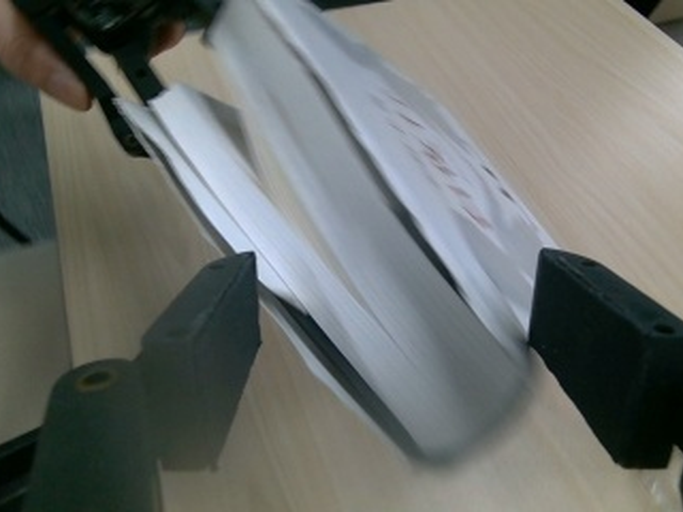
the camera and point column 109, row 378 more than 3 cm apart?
Yes
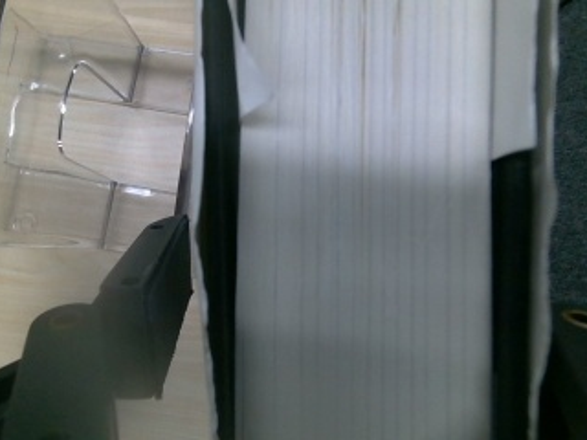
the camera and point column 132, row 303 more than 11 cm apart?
No
